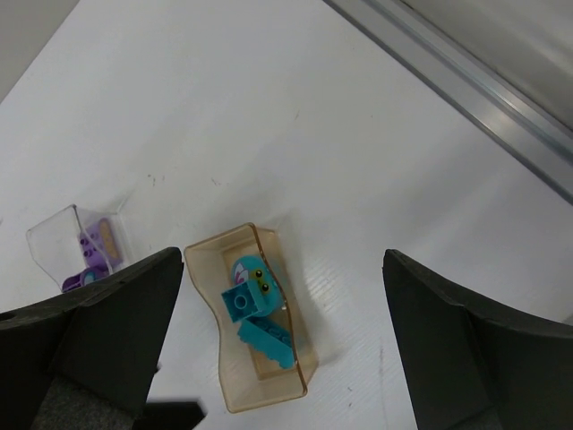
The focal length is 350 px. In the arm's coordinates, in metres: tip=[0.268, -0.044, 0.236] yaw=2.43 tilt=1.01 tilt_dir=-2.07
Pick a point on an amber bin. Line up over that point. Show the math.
Amber bin: at (253, 381)
Where the gripper would land: (360, 252)
Gap right in the image ≈ -0.112 m
Gap up in the image ≈ -0.136 m
Image right, in the arm's axes = (cos(yaw), sin(yaw)) = (cos(2.43), sin(2.43)) = (-0.757, 0.653)
Image up, in the arm's axes = (-sin(yaw), cos(yaw)) = (-0.653, -0.757)
Move = gap right * image right + gap up * image up = -0.112 * (-0.757, 0.653) + (-0.136) * (-0.653, -0.757) = (0.174, 0.030) m
New position = tip + move = (0.268, -0.044) + (0.174, 0.030) = (0.442, -0.014) m
Length of the move = sqrt(0.174^2 + 0.030^2) = 0.177 m
Already lined up (within 0.02 m)? 0.177 >= 0.02, so no
